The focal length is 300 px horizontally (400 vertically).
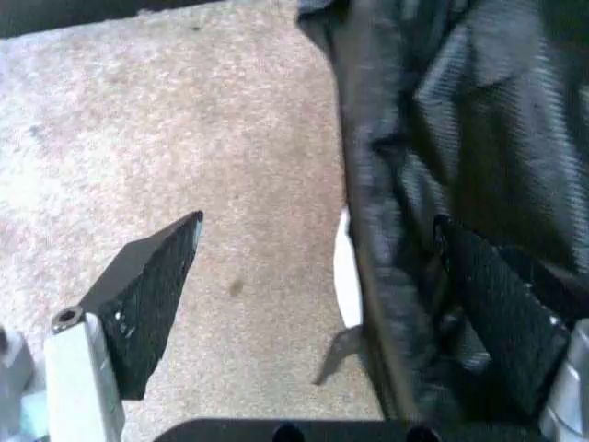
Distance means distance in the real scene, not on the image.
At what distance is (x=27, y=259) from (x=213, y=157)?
0.247m

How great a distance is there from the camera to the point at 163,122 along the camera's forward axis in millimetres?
398

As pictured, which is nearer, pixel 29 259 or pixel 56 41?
pixel 29 259

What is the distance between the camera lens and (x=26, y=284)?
35.8 centimetres

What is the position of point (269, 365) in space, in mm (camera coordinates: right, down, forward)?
(-28, 123, 338)

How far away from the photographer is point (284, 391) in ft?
1.090

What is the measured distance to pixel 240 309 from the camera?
35.0 cm

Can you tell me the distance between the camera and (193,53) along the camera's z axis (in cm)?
41.4

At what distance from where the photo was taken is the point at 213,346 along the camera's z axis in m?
0.343

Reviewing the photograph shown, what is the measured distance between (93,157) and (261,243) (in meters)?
0.243

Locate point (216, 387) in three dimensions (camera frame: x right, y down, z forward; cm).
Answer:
(-8.7, 14.1, 33.4)

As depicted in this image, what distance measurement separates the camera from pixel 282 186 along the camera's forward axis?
380 mm

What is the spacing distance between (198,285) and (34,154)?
26.4 centimetres

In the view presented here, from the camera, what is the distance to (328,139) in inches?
15.44

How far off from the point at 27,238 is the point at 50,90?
6.14 inches

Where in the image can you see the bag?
[442,138]
